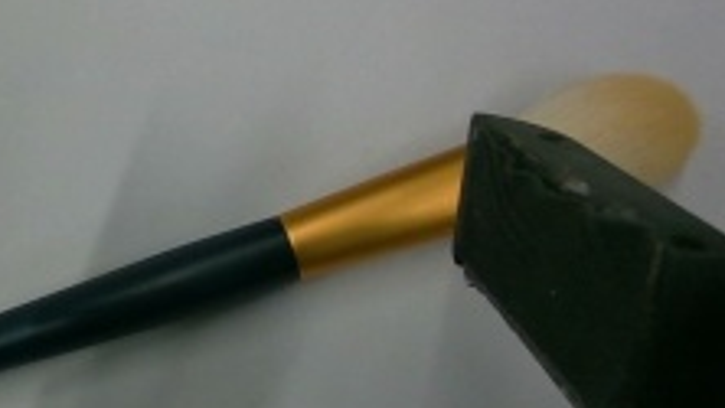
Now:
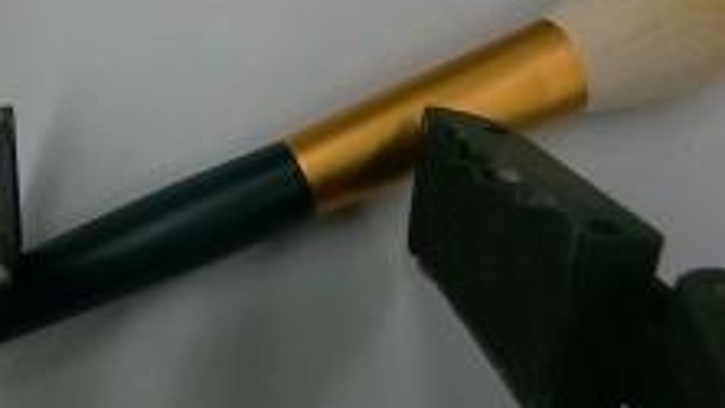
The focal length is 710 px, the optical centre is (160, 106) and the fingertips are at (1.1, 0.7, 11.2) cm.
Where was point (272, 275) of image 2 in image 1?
[261, 326]
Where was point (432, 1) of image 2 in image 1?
[411, 108]
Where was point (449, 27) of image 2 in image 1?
[424, 130]
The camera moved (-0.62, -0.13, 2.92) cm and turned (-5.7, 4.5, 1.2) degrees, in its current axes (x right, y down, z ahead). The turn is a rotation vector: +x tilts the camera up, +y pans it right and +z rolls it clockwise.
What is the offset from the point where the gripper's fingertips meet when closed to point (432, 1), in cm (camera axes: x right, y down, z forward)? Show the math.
In image 1: (411, 108)
Lens distortion: small
With the camera's turn undone = (411, 108) rotated by (5.7, -4.5, -1.2) degrees = (350, 33)
Shift in x = 350 - 432 = -82 px
Pixels from centre = 350 - 160 = 190 px
Depth = (focal length * move right - pixels from centre * move ahead) / shift = (710 * (-0.62) - 190 * 2.92) / (-82) = (-440.2 - 554.8) / (-82) = -995 / (-82) = 12.1 cm
Right of the camera = (x - centre x) * depth / focal length = (432 - 160) * 12.1 / 710 = 4.6 cm
Down from the camera = (y - centre y) * depth / focal length = (1 - 106) * 12.1 / 710 = -1.8 cm
Offset = (right, down, depth) - fingertips = (4.6, -1.8, 12.1) - (1.1, 0.7, 11.2) = (3.5, -2.5, 0.9) cm
Between the fingers? no
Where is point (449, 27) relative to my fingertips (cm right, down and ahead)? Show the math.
In image 1: (424, 130)
Lens distortion: small
With the camera's turn undone = (424, 130) rotated by (5.7, -4.5, -1.2) degrees = (362, 55)
Shift in x = 362 - 449 = -87 px
Pixels from centre = 362 - 160 = 202 px
Depth = (focal length * move right - pixels from centre * move ahead) / shift = (710 * (-0.62) - 202 * 2.92) / (-87) = (-440.2 - 589.84) / (-87) = -1030.04 / (-87) = 11.8 cm
Right of the camera = (x - centre x) * depth / focal length = (449 - 160) * 11.8 / 710 = 4.8 cm
Down from the camera = (y - centre y) * depth / focal length = (27 - 106) * 11.8 / 710 = -1.3 cm
Offset = (right, down, depth) - fingertips = (4.8, -1.3, 11.8) - (1.1, 0.7, 11.2) = (3.7, -2.0, 0.6) cm
Between the fingers? maybe
